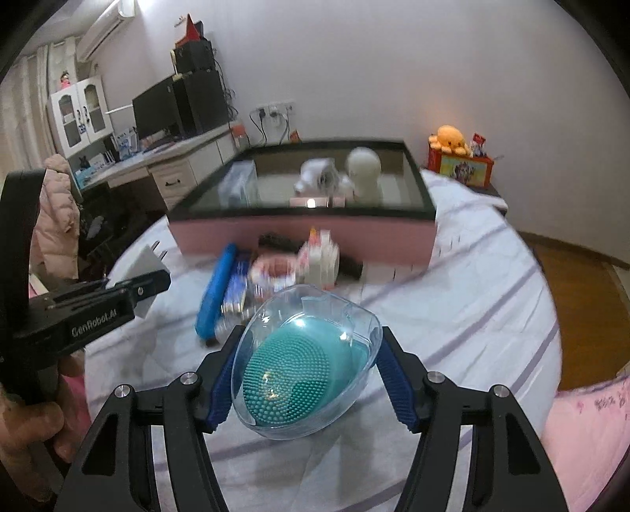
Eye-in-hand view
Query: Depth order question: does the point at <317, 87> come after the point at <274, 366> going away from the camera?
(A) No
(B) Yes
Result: (B)
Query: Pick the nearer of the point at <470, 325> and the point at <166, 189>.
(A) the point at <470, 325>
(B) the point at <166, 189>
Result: (A)
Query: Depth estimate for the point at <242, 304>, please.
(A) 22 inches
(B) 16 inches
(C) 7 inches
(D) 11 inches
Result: (C)
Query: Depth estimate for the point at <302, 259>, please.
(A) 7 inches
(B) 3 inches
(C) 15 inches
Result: (A)
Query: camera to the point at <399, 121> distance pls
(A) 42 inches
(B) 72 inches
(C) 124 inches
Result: (A)
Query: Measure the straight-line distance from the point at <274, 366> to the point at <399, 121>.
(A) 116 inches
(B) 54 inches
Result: (B)
